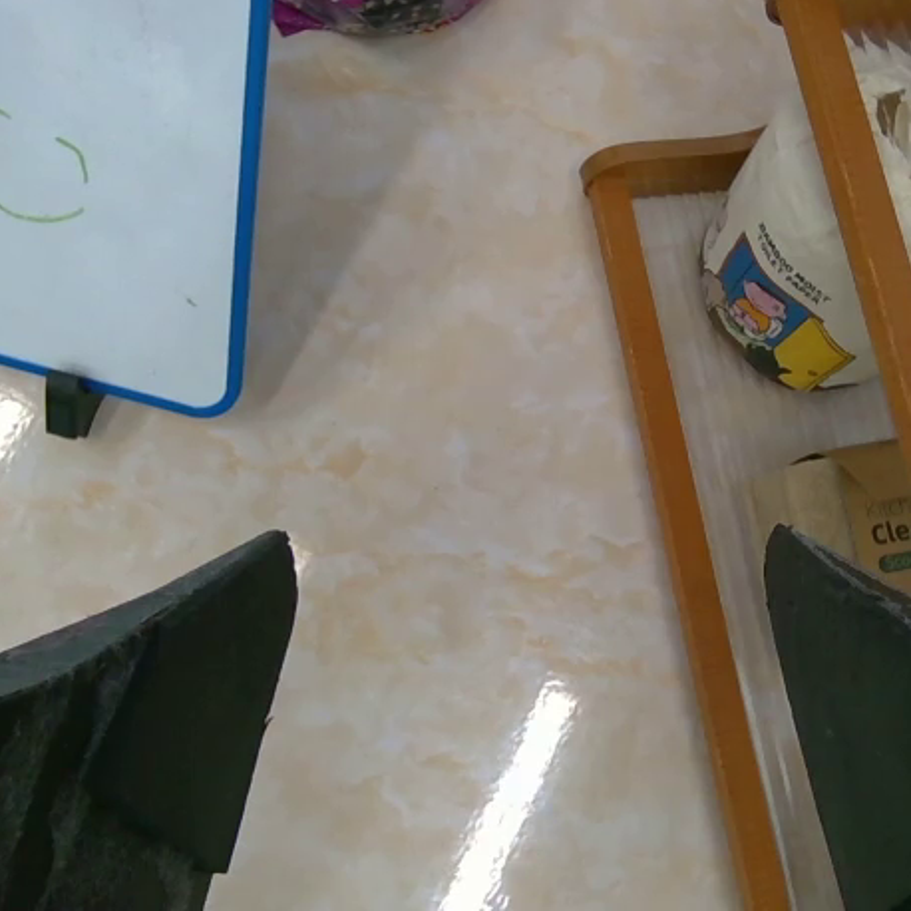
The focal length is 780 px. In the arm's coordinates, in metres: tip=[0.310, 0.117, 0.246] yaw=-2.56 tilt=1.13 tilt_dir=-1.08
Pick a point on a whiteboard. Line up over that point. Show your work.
Whiteboard: pixel (96, 84)
Spot straight below the gripper: (449, 603)
Offset right in the picture ≈ -0.136 m
Offset up in the picture ≈ 0.167 m
Picture right, in the arm's axes = (cos(yaw), sin(yaw)) = (cos(-2.56), sin(-2.56)) = (-0.836, -0.549)
Picture up, in the arm's axes = (-sin(yaw), cos(yaw)) = (0.549, -0.836)
Move = offset right * picture right + offset up * picture up = -0.136 * (-0.836, -0.549) + 0.167 * (0.549, -0.836) = (0.205, -0.065) m
Goal = tip + move = (0.310, 0.117) + (0.205, -0.065) = (0.515, 0.052) m
Distance to move = sqrt(0.205^2 + (-0.065)^2) = 0.215 m
Lined up before moving (within 0.02 m)? 0.215 >= 0.02, so no
